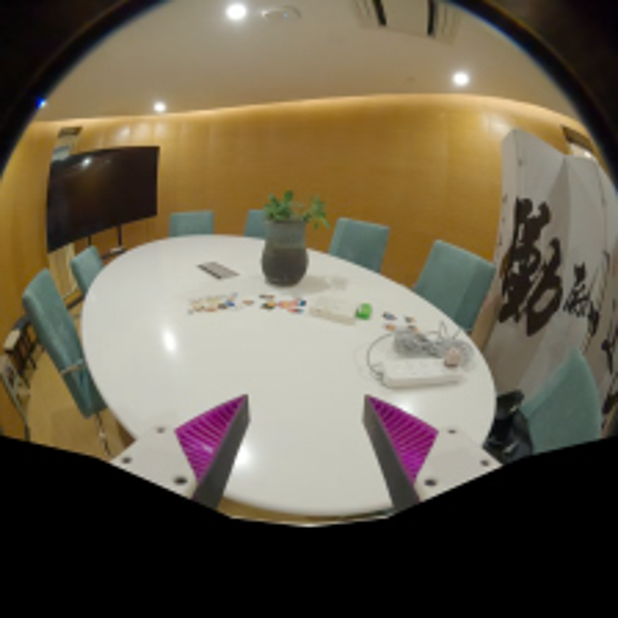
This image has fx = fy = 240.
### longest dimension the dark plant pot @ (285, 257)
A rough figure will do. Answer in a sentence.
Measured along its longest side, the dark plant pot @ (285, 257) is about 26 centimeters.

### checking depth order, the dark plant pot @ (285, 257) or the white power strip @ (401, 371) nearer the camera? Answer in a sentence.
Comparing the dark plant pot @ (285, 257) and the white power strip @ (401, 371), the smaller distance from the camera belongs to the white power strip.

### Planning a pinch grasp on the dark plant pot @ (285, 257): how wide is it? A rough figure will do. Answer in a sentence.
Measured across, the dark plant pot @ (285, 257) comes to 18 centimeters.

